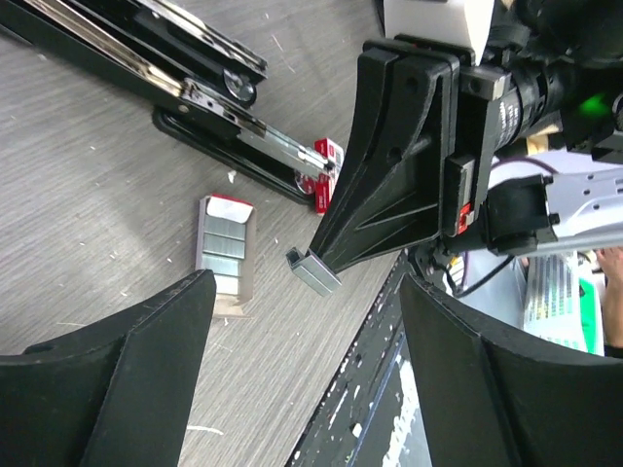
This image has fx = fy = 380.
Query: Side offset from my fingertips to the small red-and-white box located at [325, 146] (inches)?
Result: 0.5 in right.
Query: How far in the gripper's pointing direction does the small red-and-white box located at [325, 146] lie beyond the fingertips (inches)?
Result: ~7.7 in.
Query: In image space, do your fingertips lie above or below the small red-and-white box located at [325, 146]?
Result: Below.
